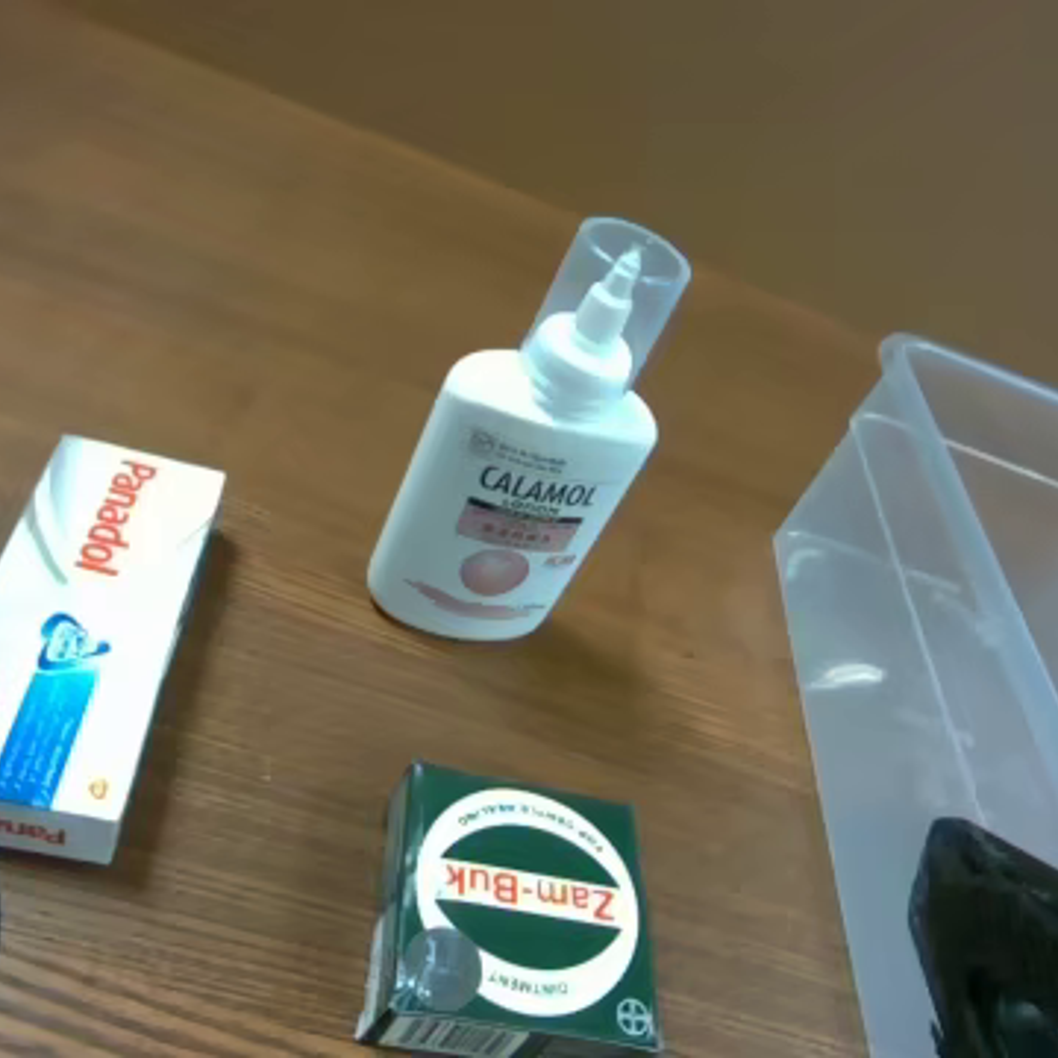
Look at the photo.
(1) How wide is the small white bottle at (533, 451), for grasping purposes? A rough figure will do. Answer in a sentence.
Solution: The span of the small white bottle at (533, 451) from edge to edge is 6 centimeters.
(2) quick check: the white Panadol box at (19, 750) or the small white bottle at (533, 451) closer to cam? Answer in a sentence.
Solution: Comparing the white Panadol box at (19, 750) and the small white bottle at (533, 451), the smaller distance from the camera belongs to the white Panadol box.
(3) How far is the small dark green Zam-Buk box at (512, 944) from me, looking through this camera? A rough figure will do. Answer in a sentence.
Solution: The distance from the camera to the small dark green Zam-Buk box at (512, 944) is 22 centimeters.
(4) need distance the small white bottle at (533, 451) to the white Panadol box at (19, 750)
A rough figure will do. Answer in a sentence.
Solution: The estimated distance from the white Panadol box at (19, 750) to the small white bottle at (533, 451) is 14 centimeters.
